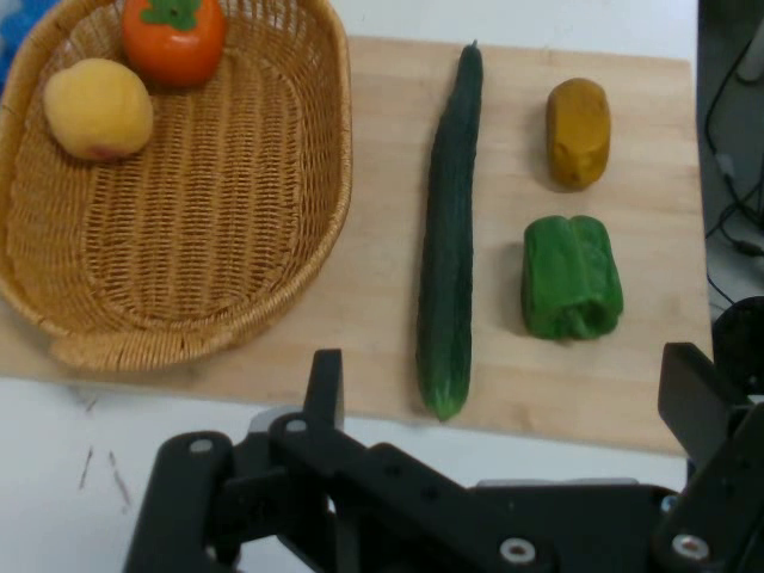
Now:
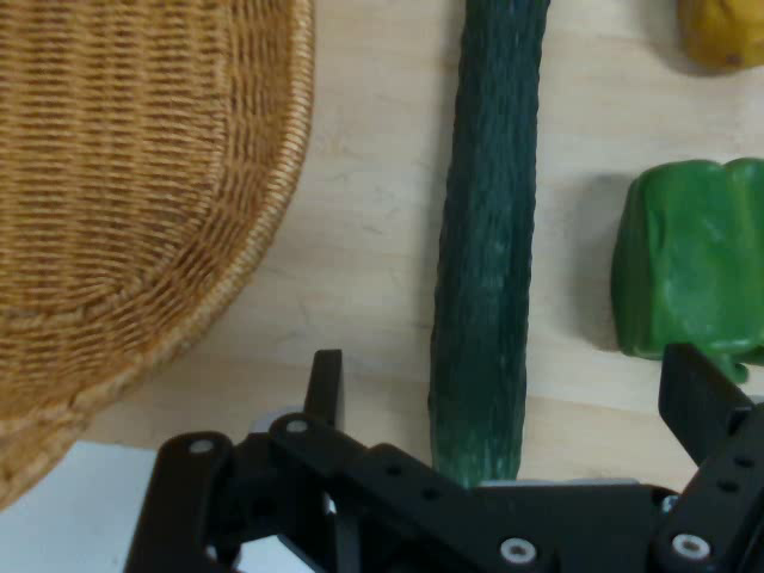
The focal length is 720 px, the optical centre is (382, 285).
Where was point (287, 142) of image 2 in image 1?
[338, 203]
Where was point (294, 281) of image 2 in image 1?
[335, 302]
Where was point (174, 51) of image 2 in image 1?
[271, 184]
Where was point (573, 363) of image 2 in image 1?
[501, 343]
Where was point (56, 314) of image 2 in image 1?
[198, 319]
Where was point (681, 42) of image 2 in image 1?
[552, 177]
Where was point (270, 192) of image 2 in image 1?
[329, 226]
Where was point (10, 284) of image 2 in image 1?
[171, 304]
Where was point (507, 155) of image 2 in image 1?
[455, 224]
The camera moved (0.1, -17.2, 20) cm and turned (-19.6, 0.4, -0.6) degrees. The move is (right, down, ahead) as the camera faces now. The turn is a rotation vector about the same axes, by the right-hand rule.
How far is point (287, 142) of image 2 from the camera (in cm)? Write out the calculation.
In image 1: (338, 203)
Lens distortion: small
With the camera's turn undone = (338, 203) rotated by (19.6, -0.4, 0.6) degrees = (330, -68)
Parallax in y = -68 - 142 = -210 px
Pixels from centre = -68 - 285 = -353 px
Depth = (focal length · move down - pixels from centre · move ahead) / parallax = (720 · (-17.2) - (-353) · 20) / (-210) = (-12384 - (-7060)) / (-210) = -5324 / (-210) = 25.4 cm
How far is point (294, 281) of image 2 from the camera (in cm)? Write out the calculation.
In image 1: (335, 302)
Lens distortion: small
With the camera's turn undone = (335, 302) rotated by (19.6, -0.4, 0.6) degrees = (328, 47)
Parallax in y = 47 - 281 = -234 px
Pixels from centre = 47 - 285 = -238 px
Depth = (focal length · move down - pixels from centre · move ahead) / parallax = (720 · (-17.2) - (-238) · 20) / (-234) = (-12384 - (-4760)) / (-234) = -7624 / (-234) = 32.6 cm
